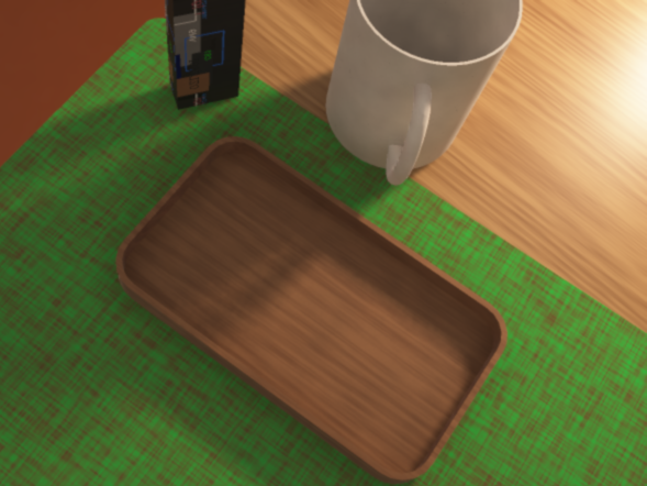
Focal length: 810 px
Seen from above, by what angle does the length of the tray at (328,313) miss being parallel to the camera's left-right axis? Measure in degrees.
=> 35°
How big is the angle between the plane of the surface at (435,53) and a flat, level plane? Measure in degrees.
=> 90°
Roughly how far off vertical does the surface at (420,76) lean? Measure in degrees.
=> 0°
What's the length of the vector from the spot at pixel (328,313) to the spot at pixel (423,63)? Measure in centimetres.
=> 16 cm
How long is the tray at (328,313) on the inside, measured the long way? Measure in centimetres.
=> 22 cm
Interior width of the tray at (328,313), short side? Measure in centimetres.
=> 12 cm
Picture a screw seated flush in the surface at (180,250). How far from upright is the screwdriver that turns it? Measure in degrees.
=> 0°
